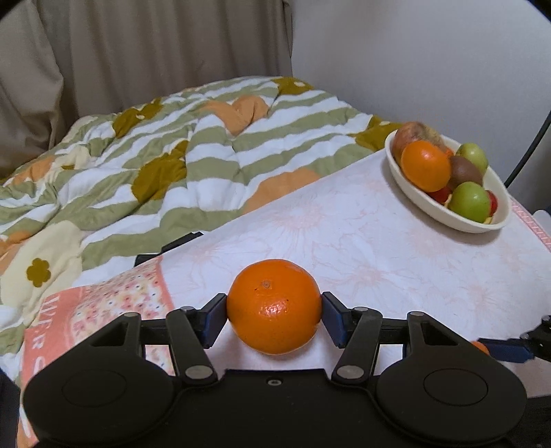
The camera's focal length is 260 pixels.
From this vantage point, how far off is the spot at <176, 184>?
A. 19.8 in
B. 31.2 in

A

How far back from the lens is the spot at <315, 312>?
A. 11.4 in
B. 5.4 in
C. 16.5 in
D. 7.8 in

B

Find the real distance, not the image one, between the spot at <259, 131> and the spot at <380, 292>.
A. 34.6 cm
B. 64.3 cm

B

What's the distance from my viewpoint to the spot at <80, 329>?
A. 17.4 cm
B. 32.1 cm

A

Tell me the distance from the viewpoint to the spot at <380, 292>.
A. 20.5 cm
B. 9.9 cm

A

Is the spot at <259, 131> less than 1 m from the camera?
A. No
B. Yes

B

